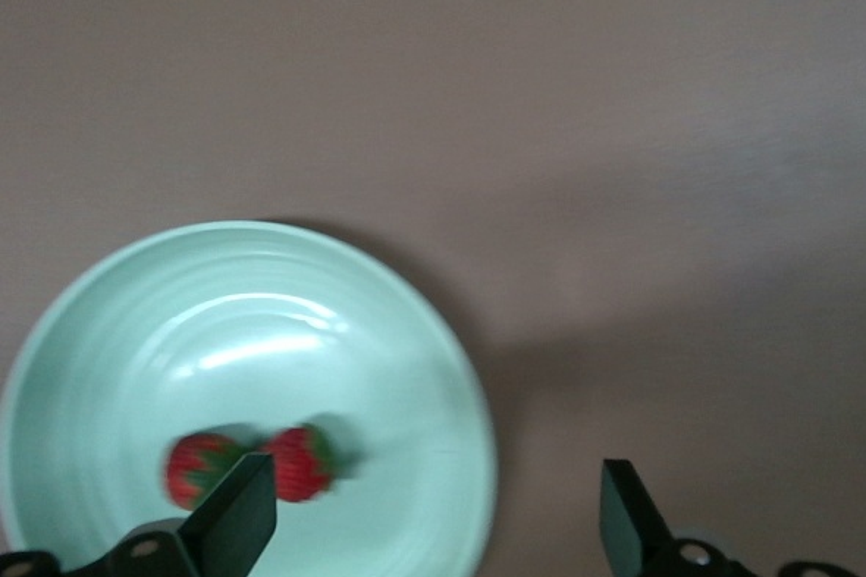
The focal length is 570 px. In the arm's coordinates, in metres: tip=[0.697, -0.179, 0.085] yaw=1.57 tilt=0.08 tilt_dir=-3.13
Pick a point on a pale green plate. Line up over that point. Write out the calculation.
Pale green plate: at (294, 300)
Spot straight below the gripper: (450, 426)
Offset right in the picture ≈ -0.066 m
Offset up in the picture ≈ 0.053 m
Picture right, in the arm's axes = (cos(yaw), sin(yaw)) = (cos(1.57), sin(1.57)) = (0.001, 1.000)
Picture up, in the arm's axes = (-sin(yaw), cos(yaw)) = (-1.000, 0.001)
Move = offset right · picture right + offset up · picture up = -0.066 · (0.001, 1.000) + 0.053 · (-1.000, 0.001) = (-0.053, -0.066) m
Goal = tip + move = (0.697, -0.179) + (-0.053, -0.066) = (0.644, -0.245) m
Distance to move = √((-0.053)² + (-0.066)²) = 0.085 m
Lined up before moving (within 0.02 m)? 0.085 ≥ 0.02, so no
